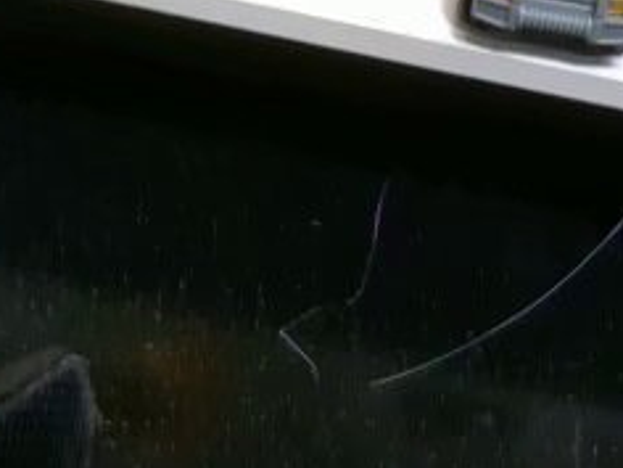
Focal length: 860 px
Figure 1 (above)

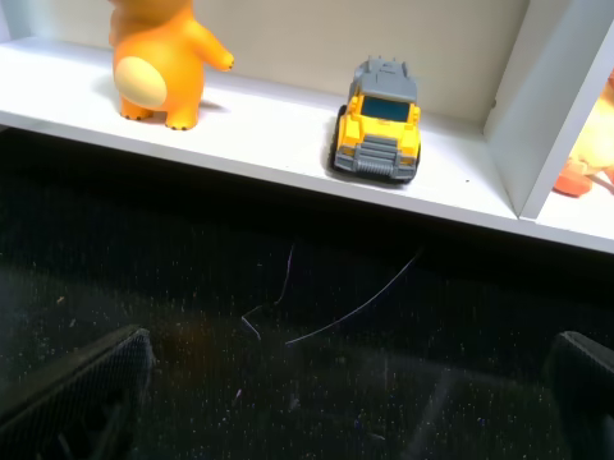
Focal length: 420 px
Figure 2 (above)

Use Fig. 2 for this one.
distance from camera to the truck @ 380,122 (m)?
0.280 meters
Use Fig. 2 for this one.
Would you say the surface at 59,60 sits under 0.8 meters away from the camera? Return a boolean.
true
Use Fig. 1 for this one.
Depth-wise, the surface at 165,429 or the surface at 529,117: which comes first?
the surface at 165,429
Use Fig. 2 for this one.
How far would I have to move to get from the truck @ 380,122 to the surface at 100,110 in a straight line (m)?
0.227 meters
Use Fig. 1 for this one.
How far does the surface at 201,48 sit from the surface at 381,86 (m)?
0.096 meters
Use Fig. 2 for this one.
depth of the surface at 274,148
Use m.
0.322 meters
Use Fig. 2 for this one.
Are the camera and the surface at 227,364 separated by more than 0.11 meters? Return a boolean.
true
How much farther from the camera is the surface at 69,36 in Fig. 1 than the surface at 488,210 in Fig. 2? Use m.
0.172 meters
